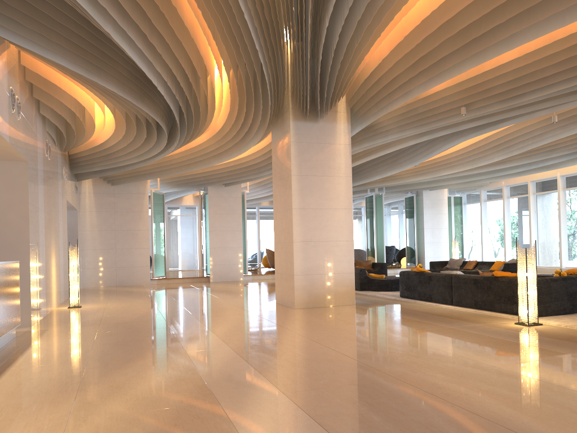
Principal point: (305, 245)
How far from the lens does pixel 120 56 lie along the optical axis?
23.4 ft

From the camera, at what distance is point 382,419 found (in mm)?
3196

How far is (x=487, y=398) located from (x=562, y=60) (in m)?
5.80

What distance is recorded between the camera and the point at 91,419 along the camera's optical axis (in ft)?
11.0

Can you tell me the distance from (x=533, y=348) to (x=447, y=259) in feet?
55.9

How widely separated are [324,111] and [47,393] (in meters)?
7.16

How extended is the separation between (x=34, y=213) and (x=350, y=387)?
672cm

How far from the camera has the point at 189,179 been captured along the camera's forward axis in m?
18.2

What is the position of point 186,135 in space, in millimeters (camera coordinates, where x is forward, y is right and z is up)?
(11545, -2763, 2548)

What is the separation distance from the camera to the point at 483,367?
14.8 feet

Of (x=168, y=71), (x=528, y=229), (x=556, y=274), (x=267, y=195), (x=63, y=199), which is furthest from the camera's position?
(x=267, y=195)

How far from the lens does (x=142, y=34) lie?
6119 mm

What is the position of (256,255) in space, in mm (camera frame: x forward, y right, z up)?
(26834, -2639, -523)

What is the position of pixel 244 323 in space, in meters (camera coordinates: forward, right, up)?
(7.64, -0.94, -1.19)

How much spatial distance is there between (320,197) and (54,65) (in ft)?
15.9

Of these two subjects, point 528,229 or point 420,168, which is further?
point 528,229

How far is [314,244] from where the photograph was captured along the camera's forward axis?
9468 millimetres

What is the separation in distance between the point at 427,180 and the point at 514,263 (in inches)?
218

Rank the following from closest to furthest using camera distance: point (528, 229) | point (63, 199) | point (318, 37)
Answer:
point (318, 37) < point (63, 199) < point (528, 229)

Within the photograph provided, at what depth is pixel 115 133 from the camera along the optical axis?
40.2 feet

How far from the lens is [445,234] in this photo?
21884mm

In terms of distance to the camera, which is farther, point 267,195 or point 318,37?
point 267,195

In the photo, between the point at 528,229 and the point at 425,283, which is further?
the point at 528,229
